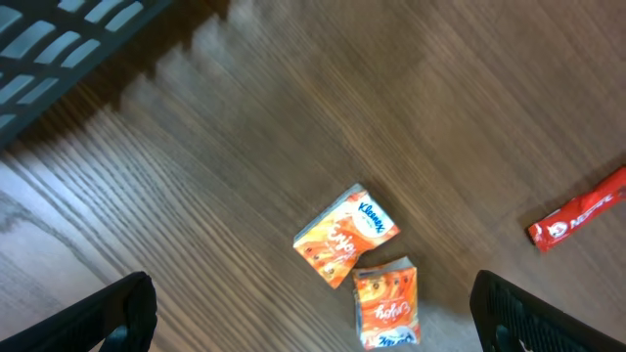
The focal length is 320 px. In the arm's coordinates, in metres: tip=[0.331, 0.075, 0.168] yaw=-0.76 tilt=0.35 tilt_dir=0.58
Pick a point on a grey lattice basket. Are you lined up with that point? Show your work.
Grey lattice basket: pixel (60, 34)
Going straight down, the gripper lands at: (294, 192)
Gap right in the picture ≈ -0.126 m
Gap up in the picture ≈ 0.098 m
Picture right, in the arm's axes = (cos(yaw), sin(yaw)) = (cos(-0.76), sin(-0.76)) = (0.725, -0.689)
Picture up, in the arm's axes = (-sin(yaw), cos(yaw)) = (0.689, 0.725)
Move = gap right * picture right + gap up * picture up = -0.126 * (0.725, -0.689) + 0.098 * (0.689, 0.725) = (-0.024, 0.158) m
Target = tip + move = (0.331, 0.075) + (-0.024, 0.158) = (0.307, 0.233) m
Distance to move = sqrt((-0.024)^2 + 0.158^2) = 0.160 m
Lined up (within 0.02 m)? 0.160 >= 0.02, so no
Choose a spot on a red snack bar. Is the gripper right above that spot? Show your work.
Red snack bar: pixel (551, 230)
Going straight down, the gripper lands at: (294, 192)
Gap right in the picture ≈ 0.233 m
Gap up in the picture ≈ -0.034 m
Picture right, in the arm's axes = (cos(yaw), sin(yaw)) = (cos(-0.76), sin(-0.76)) = (0.725, -0.689)
Picture up, in the arm's axes = (-sin(yaw), cos(yaw)) = (0.689, 0.725)
Move = gap right * picture right + gap up * picture up = 0.233 * (0.725, -0.689) + (-0.034) * (0.689, 0.725) = (0.145, -0.185) m
Target = tip + move = (0.331, 0.075) + (0.145, -0.185) = (0.476, -0.110) m
Distance to move = sqrt(0.145^2 + (-0.185)^2) = 0.235 m
Lined up (within 0.02 m)? 0.235 >= 0.02, so no
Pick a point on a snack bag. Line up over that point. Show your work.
Snack bag: pixel (350, 229)
Going straight down, the gripper lands at: (294, 192)
Gap right in the picture ≈ 0.043 m
Gap up in the picture ≈ -0.024 m
Picture right, in the arm's axes = (cos(yaw), sin(yaw)) = (cos(-0.76), sin(-0.76)) = (0.725, -0.689)
Picture up, in the arm's axes = (-sin(yaw), cos(yaw)) = (0.689, 0.725)
Move = gap right * picture right + gap up * picture up = 0.043 * (0.725, -0.689) + (-0.024) * (0.689, 0.725) = (0.015, -0.047) m
Target = tip + move = (0.331, 0.075) + (0.015, -0.047) = (0.346, 0.028) m
Distance to move = sqrt(0.015^2 + (-0.047)^2) = 0.049 m
Lined up before moving (within 0.02 m)? 0.049 >= 0.02, so no
